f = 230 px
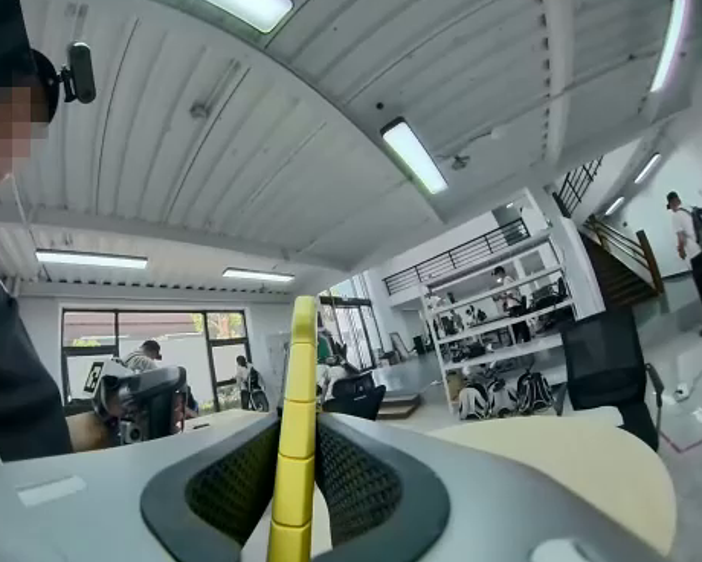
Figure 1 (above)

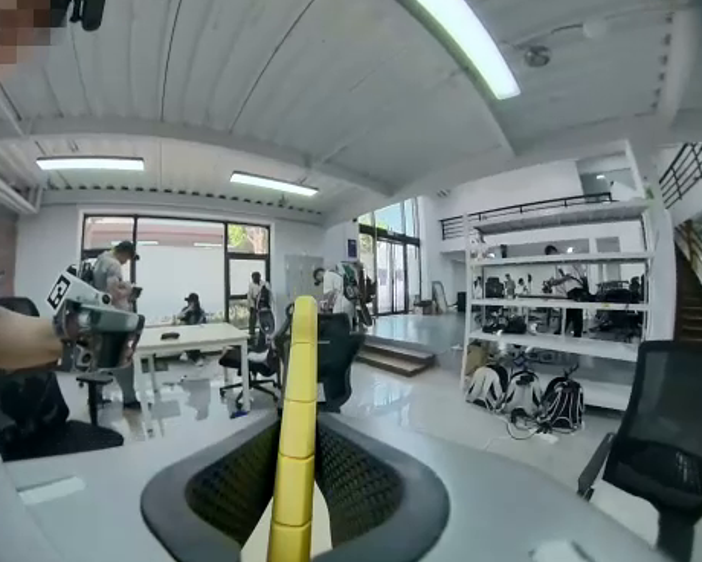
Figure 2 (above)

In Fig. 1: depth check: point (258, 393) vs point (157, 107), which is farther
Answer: point (258, 393)
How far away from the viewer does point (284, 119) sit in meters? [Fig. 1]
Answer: 1.51
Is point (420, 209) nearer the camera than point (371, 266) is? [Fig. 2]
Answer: Nope.
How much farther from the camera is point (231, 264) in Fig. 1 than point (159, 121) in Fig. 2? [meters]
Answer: 1.83
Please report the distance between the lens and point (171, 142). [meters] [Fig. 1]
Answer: 1.25
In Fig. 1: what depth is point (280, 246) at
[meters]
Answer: 3.30
